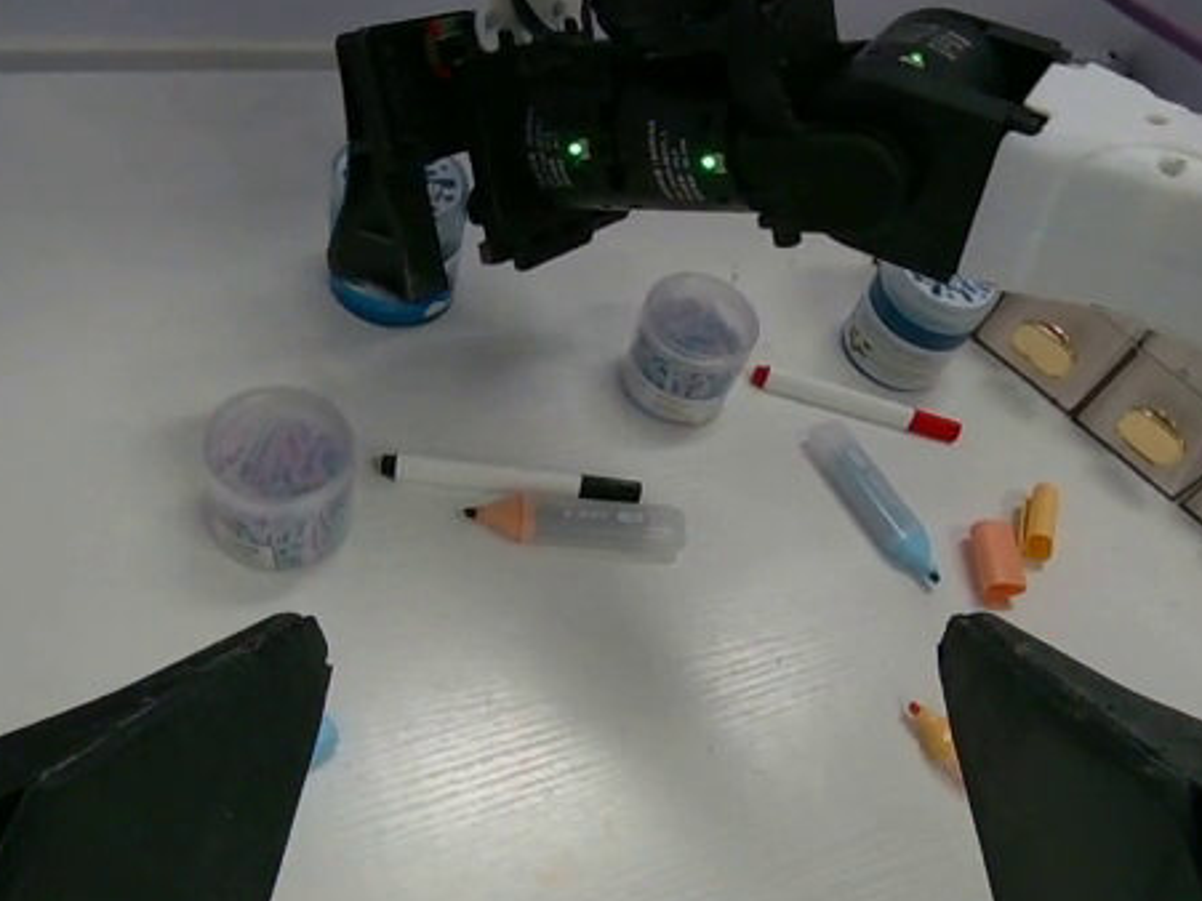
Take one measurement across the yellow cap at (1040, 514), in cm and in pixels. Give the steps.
Actual size ~ 4.3 cm
Edge pixels: (1035, 560), (1044, 483)
Size in pixels = sqrt((1044 - 1035)**2 + (560 - 483)**2) = 78 px
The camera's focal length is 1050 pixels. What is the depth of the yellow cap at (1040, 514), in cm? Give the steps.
Depth = focal length * actual size / size in pixels = 1050 * 4.3 / 78 = 57.9 cm
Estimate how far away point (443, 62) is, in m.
0.38
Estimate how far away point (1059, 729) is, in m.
0.11
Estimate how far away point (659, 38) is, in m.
0.33
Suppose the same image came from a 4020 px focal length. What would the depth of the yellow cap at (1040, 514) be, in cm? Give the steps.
Depth = focal length * actual size / size in pixels = 4020 * 4.3 / 78 = 221.6 cm
